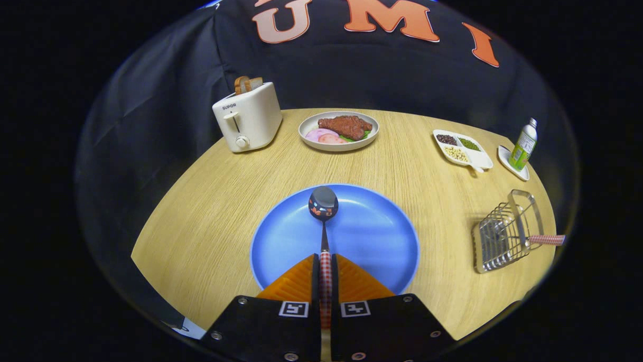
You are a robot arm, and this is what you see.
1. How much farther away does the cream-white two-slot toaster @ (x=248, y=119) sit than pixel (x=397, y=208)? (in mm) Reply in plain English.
My estimate is 134 millimeters.
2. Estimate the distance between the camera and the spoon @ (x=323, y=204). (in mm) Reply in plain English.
Estimated at 198 millimeters.
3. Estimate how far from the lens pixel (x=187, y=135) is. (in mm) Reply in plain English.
686 millimeters or so.
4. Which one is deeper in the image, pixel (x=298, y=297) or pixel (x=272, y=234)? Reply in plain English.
Pixel (x=272, y=234) is more distant.
